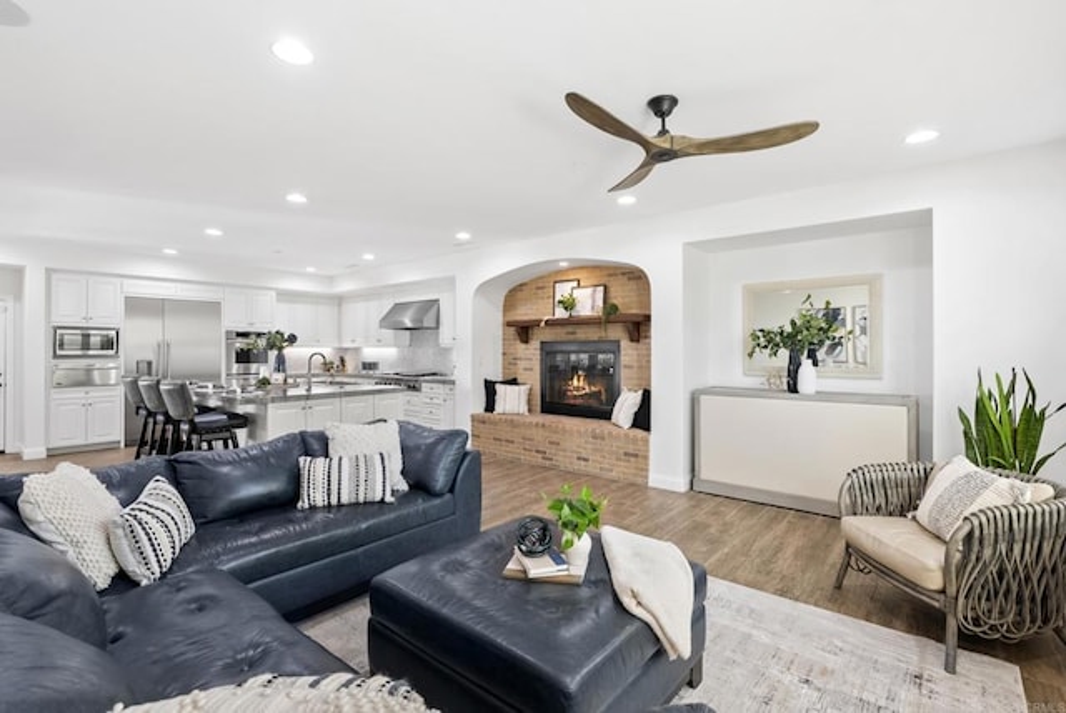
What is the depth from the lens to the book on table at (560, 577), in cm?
194.5
